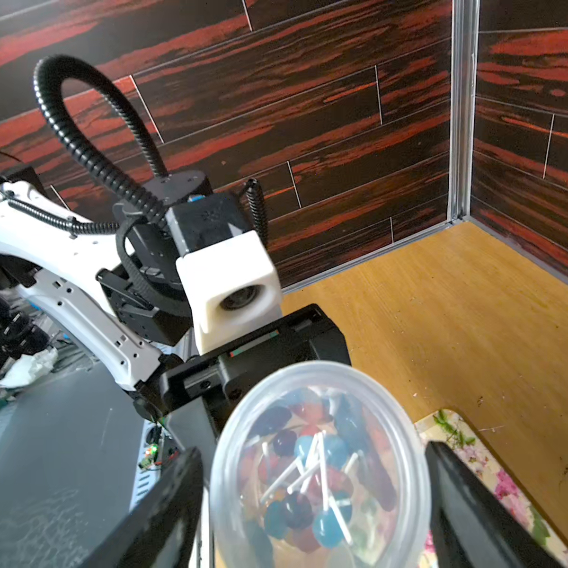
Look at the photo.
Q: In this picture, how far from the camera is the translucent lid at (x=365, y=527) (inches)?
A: about 3.1 inches
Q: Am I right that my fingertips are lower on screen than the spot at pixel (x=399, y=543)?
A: no
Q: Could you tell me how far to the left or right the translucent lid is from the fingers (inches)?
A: 0.5 inches to the right
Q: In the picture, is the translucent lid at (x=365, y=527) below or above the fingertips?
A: below
